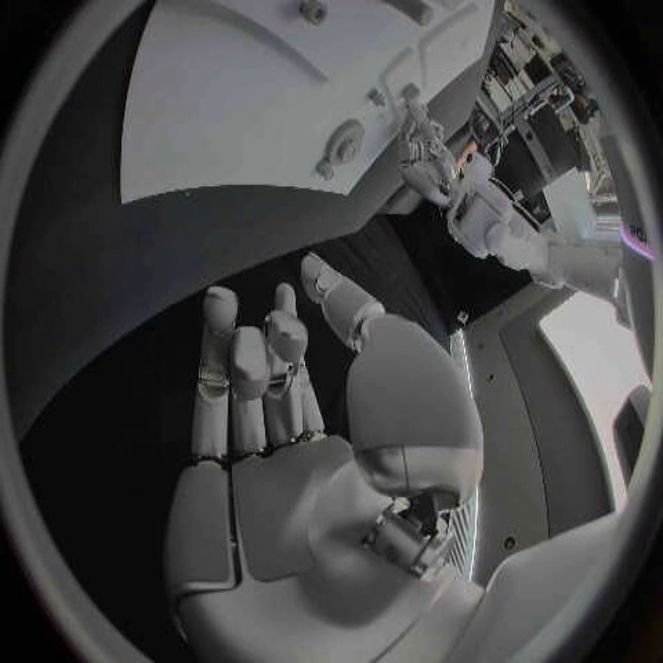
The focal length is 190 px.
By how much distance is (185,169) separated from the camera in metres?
0.098

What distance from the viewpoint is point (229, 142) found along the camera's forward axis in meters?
0.110

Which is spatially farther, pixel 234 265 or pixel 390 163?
pixel 390 163

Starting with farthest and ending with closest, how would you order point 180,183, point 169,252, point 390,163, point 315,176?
point 390,163 > point 315,176 > point 169,252 > point 180,183

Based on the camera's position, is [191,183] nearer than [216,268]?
Yes

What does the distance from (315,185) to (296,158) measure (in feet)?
0.276

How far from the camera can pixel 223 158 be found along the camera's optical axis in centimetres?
11.6

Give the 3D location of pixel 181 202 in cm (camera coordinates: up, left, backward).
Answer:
(9.1, 12.9, -12.2)

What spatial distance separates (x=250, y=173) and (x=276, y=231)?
156 mm

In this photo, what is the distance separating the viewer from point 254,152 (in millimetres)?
136

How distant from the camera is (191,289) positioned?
0.231 m

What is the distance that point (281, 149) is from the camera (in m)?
0.155

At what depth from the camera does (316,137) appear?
171 millimetres

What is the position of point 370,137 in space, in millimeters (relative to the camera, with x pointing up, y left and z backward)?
(249, -71, -235)

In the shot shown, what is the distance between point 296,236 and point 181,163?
312 millimetres

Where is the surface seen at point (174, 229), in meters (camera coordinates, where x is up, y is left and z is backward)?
(0.079, 0.148, -0.137)

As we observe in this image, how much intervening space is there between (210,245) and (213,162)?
106 millimetres

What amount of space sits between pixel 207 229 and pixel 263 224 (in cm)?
9.9

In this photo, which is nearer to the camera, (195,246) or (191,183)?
(191,183)

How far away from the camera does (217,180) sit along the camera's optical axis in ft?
0.428

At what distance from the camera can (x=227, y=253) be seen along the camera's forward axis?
244 millimetres

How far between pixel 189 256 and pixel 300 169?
161 mm

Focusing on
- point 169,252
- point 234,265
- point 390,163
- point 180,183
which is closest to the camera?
point 180,183
